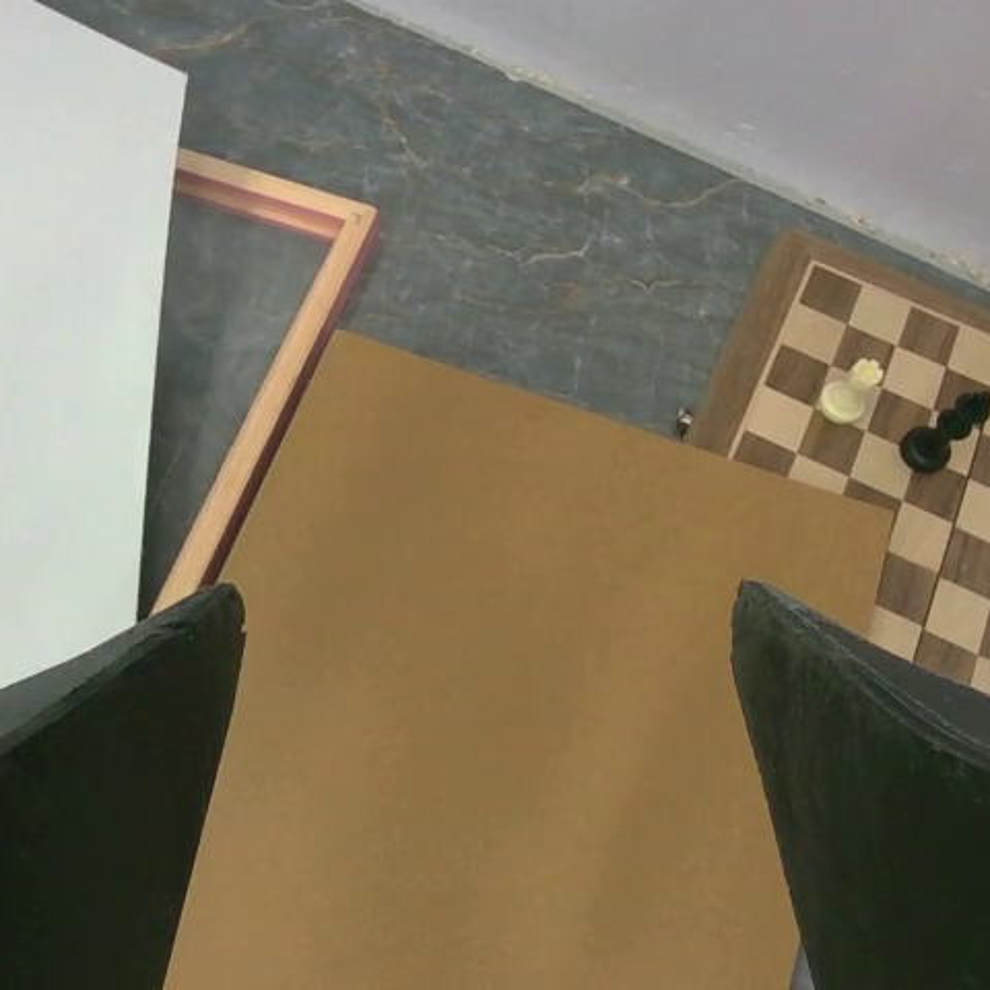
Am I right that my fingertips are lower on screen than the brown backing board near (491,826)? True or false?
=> false
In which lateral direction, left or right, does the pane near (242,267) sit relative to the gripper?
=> left
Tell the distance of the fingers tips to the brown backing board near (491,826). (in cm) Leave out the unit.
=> 27.9
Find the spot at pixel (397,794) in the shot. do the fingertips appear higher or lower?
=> higher
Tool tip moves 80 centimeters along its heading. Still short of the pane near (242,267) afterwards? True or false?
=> false
